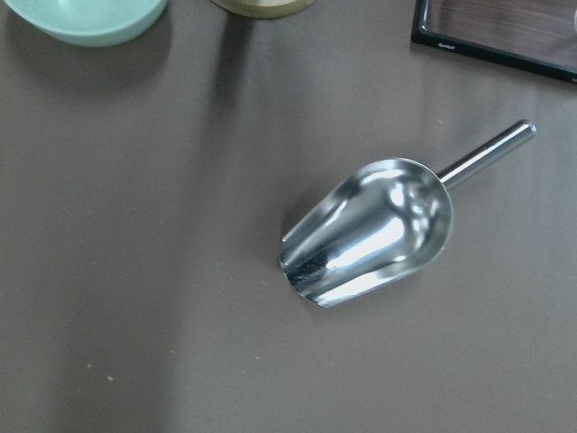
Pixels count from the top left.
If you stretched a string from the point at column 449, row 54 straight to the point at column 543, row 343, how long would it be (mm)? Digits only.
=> 289
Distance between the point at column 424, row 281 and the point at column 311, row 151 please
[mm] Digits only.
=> 157
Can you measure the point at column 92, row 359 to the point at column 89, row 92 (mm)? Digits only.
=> 221
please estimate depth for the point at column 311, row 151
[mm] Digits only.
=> 377
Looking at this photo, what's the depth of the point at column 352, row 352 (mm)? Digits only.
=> 364
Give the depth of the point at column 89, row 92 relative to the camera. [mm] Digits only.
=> 354
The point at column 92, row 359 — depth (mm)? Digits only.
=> 333
